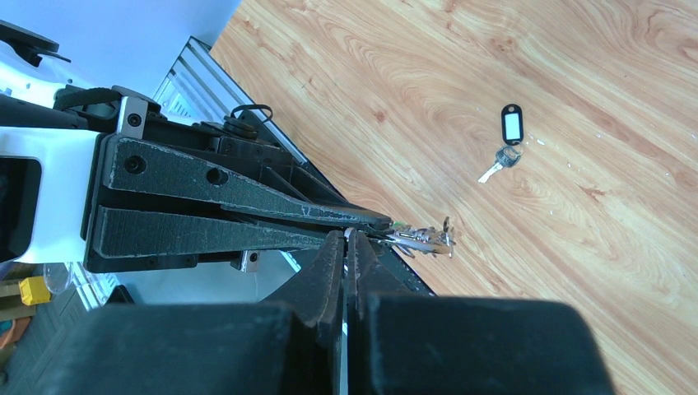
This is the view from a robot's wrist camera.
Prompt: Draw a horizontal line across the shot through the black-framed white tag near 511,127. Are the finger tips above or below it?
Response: below

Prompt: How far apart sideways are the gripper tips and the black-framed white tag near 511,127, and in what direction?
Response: 7.7 inches right

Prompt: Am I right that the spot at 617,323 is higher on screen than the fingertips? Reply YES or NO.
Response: NO

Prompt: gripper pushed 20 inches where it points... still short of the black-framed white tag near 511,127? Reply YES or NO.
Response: NO

